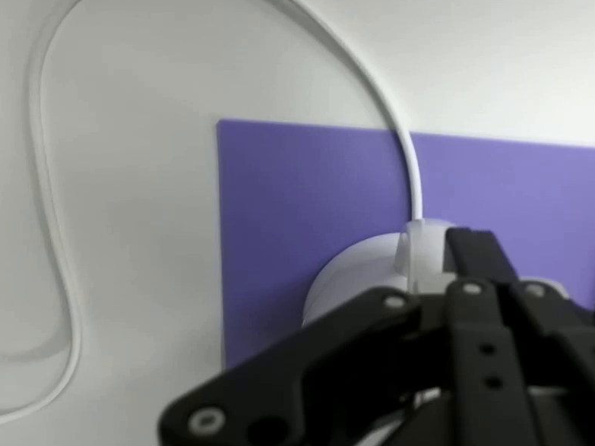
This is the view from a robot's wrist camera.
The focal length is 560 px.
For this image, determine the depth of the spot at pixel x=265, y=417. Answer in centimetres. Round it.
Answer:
About 9 cm.
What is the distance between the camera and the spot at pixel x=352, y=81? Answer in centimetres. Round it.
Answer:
The spot at pixel x=352, y=81 sits about 31 cm away.
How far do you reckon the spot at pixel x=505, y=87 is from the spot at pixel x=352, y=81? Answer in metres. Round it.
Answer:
Looks like 0.09 m.
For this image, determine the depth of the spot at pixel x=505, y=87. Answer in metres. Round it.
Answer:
0.30 m or so.
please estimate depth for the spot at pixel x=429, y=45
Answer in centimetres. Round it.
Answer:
Its depth is about 29 cm.
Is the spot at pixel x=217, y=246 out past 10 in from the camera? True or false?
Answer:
true
